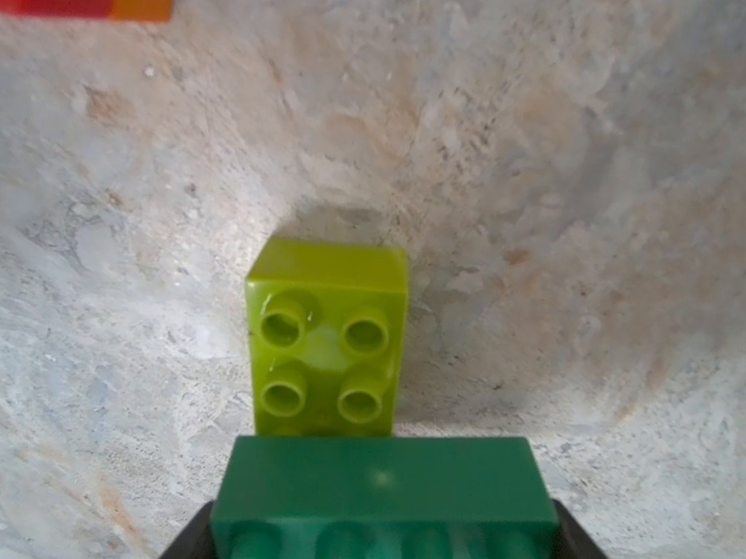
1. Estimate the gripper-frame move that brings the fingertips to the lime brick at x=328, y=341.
left: 0.010 m, up: 0.036 m, forward: 0.010 m
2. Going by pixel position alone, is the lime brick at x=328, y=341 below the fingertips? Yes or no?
no
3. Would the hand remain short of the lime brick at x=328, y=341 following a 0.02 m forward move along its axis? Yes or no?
no
